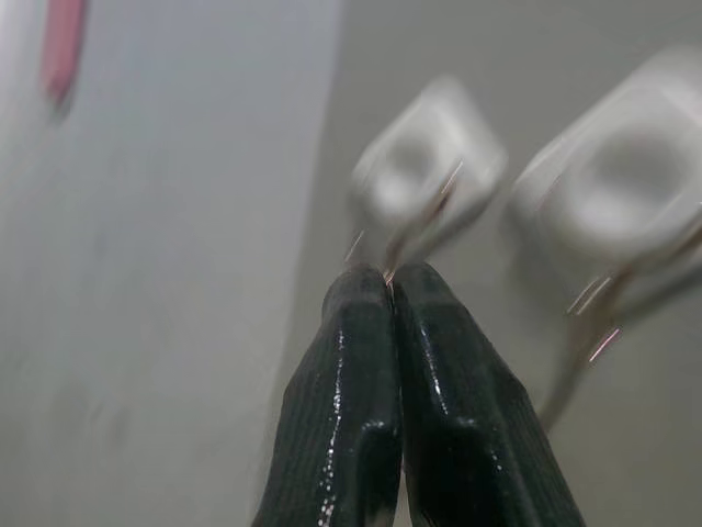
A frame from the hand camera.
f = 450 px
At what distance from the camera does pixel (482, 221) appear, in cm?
13.2cm or so.
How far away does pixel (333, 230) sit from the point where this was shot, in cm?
17.6cm, roughly.
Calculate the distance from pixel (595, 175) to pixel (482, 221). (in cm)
The distance is about 3.4cm.
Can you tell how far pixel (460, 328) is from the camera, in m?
0.071m or so.
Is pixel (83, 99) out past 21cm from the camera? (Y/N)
Y
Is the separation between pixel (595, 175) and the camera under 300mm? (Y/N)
Y
